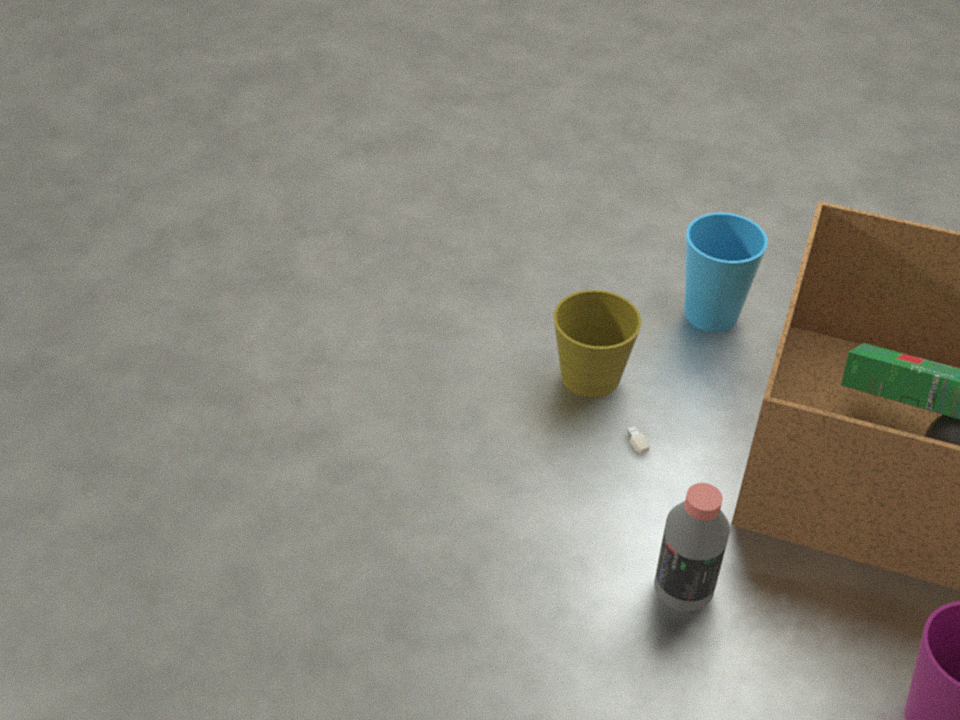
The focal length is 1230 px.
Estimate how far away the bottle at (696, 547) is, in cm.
101.5
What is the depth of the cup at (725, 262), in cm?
133.5
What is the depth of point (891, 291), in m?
1.28
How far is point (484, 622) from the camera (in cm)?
107.6
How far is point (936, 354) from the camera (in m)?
1.31
